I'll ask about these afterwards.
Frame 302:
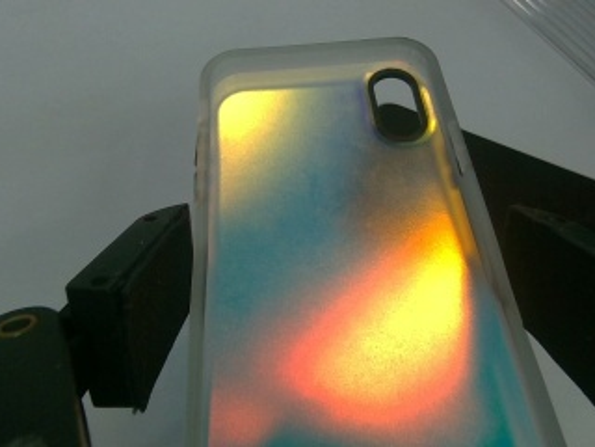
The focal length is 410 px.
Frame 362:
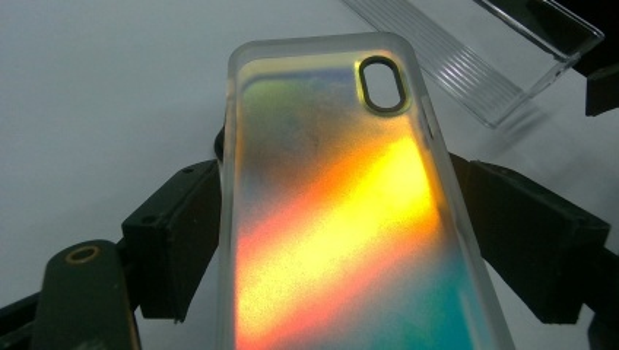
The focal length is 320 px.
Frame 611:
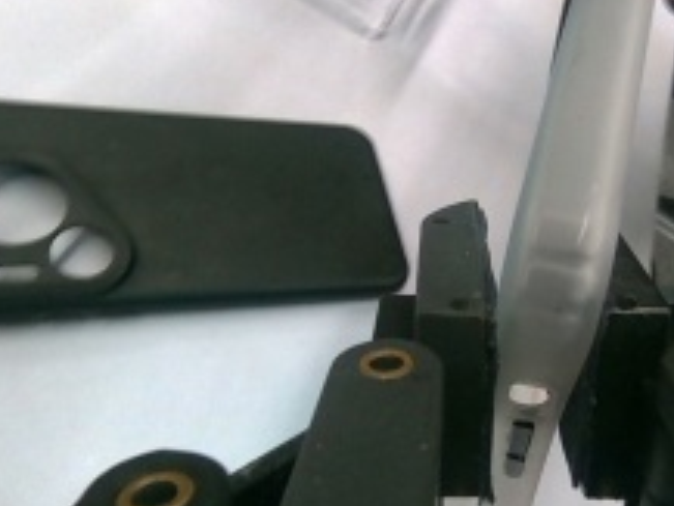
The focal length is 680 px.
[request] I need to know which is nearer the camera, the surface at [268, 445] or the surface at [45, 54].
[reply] surface at [268, 445]
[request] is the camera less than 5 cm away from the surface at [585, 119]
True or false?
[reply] False
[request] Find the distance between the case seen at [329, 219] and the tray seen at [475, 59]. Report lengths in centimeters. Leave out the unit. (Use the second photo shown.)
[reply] 32.6
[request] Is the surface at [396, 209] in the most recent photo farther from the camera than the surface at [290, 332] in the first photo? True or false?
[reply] True
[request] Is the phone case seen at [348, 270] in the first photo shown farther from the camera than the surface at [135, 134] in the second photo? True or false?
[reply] False
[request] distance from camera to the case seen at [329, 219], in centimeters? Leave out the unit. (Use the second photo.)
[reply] 8.5
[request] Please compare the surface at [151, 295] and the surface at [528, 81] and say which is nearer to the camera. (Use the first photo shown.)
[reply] surface at [151, 295]
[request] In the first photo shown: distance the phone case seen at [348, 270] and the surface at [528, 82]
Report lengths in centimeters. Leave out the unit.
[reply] 23.6
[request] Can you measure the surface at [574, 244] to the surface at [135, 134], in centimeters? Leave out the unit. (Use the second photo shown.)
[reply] 19.1
